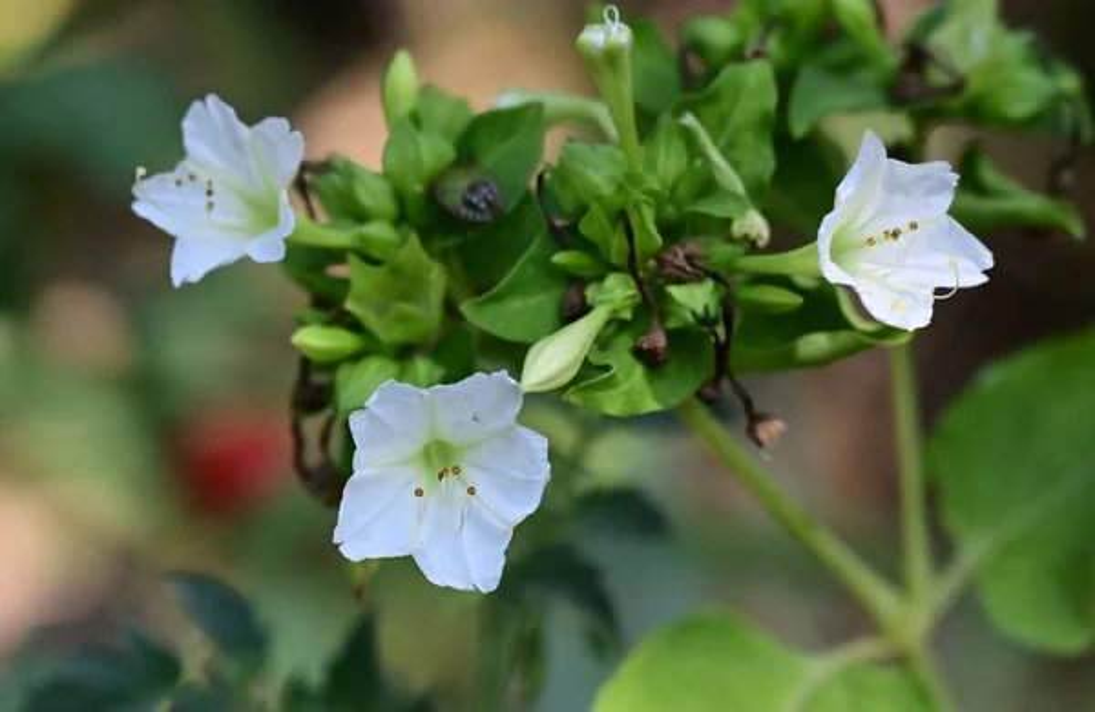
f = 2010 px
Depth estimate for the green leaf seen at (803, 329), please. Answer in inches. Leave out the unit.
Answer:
10
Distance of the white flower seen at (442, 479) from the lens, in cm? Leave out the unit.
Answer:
26
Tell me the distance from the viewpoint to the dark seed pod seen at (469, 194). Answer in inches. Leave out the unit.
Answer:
10
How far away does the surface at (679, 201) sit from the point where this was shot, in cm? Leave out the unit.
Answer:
26
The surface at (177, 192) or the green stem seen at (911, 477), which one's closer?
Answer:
surface at (177, 192)
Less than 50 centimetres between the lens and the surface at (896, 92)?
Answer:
yes
